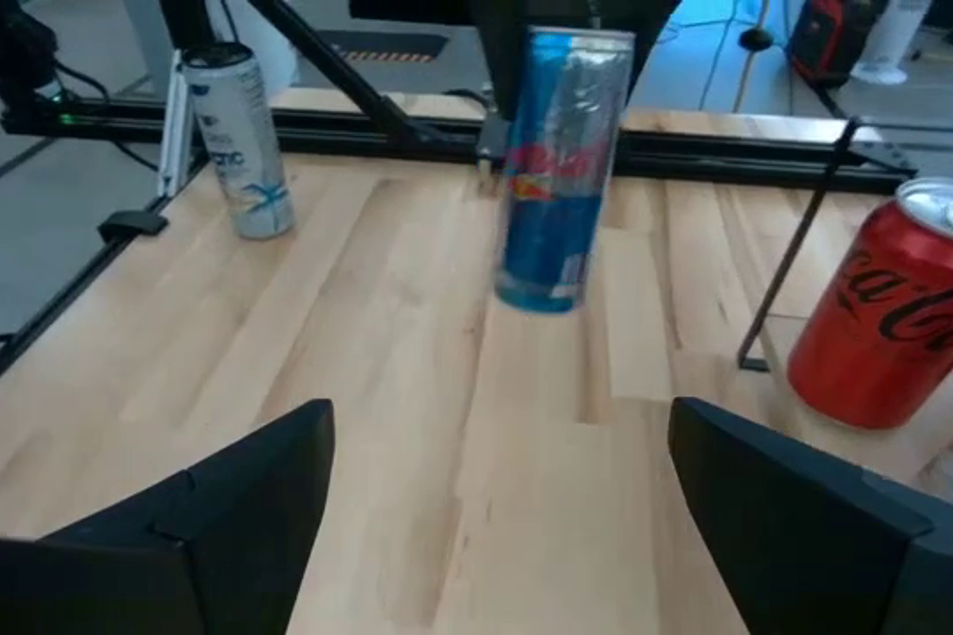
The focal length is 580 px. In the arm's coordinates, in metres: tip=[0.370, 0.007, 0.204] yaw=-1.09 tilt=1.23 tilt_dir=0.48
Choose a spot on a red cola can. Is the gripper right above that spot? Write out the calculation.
Red cola can: at (927, 283)
Where the gripper would land: below the image
Error right in the image ≈ 0.193 m
Error up in the image ≈ 0.126 m
Image right, in the arm's axes = (cos(yaw), sin(yaw)) = (cos(-1.09), sin(-1.09)) = (0.462, -0.887)
Image up, in the arm's axes = (-sin(yaw), cos(yaw)) = (0.887, 0.462)
Move = error right · image right + error up · image up = 0.193 · (0.462, -0.887) + 0.126 · (0.887, 0.462) = (0.201, -0.113) m
Target = tip + move = (0.370, 0.007) + (0.201, -0.113) = (0.571, -0.106) m
Distance to move = √(0.201² + (-0.113)²) = 0.231 m
Lined up (within 0.02 m)? 0.231 ≥ 0.02, so no
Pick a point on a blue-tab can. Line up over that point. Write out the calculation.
Blue-tab can: at (577, 60)
Where the gripper would land: below the image
Error right in the image ≈ 0.038 m
Error up in the image ≈ 0.171 m
Image right, in the arm's axes = (cos(yaw), sin(yaw)) = (cos(-1.09), sin(-1.09)) = (0.462, -0.887)
Image up, in the arm's axes = (-sin(yaw), cos(yaw)) = (0.887, 0.462)
Move = error right · image right + error up · image up = 0.038 · (0.462, -0.887) + 0.171 · (0.887, 0.462) = (0.169, 0.045) m
Target = tip + move = (0.370, 0.007) + (0.169, 0.045) = (0.539, 0.052) m
Distance to move = √(0.169² + 0.045²) = 0.175 m
Lined up already (within 0.02 m)? 0.175 ≥ 0.02, so no
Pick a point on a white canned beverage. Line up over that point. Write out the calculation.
White canned beverage: at (221, 64)
Where the gripper would land: below the image
Error right in the image ≈ -0.187 m
Error up in the image ≈ 0.382 m
Image right, in the arm's axes = (cos(yaw), sin(yaw)) = (cos(-1.09), sin(-1.09)) = (0.462, -0.887)
Image up, in the arm's axes = (-sin(yaw), cos(yaw)) = (0.887, 0.462)
Move = error right · image right + error up · image up = -0.187 · (0.462, -0.887) + 0.382 · (0.887, 0.462) = (0.252, 0.342) m
Target = tip + move = (0.370, 0.007) + (0.252, 0.342) = (0.622, 0.349) m
Distance to move = √(0.252² + 0.342²) = 0.425 m
Lined up already (within 0.02 m)? 0.425 ≥ 0.02, so no
